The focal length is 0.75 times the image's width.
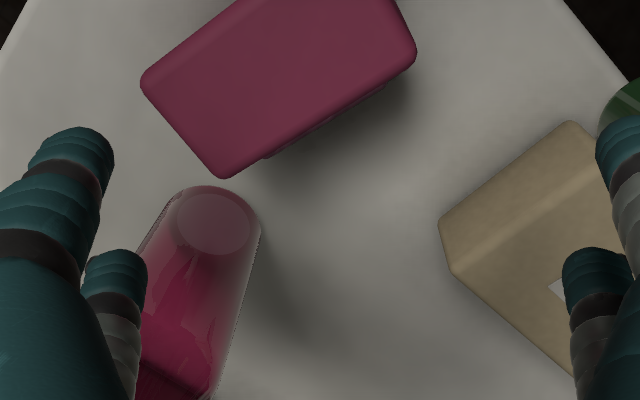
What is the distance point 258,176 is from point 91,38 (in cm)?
10.9

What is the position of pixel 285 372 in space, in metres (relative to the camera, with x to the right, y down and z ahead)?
(-0.025, 0.127, 0.359)

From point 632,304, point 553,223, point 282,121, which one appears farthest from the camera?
point 553,223

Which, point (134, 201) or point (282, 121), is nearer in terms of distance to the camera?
point (282, 121)

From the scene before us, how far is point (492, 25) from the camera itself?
0.228m

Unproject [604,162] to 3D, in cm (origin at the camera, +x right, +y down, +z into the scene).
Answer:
(6.2, -0.8, 10.5)

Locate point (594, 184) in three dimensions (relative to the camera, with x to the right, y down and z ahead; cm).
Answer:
(11.9, -0.7, 21.1)

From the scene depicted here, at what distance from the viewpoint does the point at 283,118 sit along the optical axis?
0.566 feet

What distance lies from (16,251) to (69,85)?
0.702 ft

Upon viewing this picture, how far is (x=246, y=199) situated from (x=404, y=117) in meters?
0.102

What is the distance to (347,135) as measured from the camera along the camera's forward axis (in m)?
0.260

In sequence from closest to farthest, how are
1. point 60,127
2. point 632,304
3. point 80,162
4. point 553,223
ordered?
1. point 632,304
2. point 80,162
3. point 553,223
4. point 60,127

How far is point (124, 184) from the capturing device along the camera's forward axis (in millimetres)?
285

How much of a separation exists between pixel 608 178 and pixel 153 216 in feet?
0.826

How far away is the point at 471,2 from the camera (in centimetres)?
22.3

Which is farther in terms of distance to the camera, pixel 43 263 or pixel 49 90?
pixel 49 90

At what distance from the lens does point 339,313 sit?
326 millimetres

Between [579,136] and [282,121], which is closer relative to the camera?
[282,121]

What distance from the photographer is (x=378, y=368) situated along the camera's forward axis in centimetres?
35.0

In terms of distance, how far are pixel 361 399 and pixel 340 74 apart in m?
0.283

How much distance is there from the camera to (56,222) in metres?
0.083

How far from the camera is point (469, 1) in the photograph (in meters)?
0.223

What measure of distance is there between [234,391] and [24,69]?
26.1cm
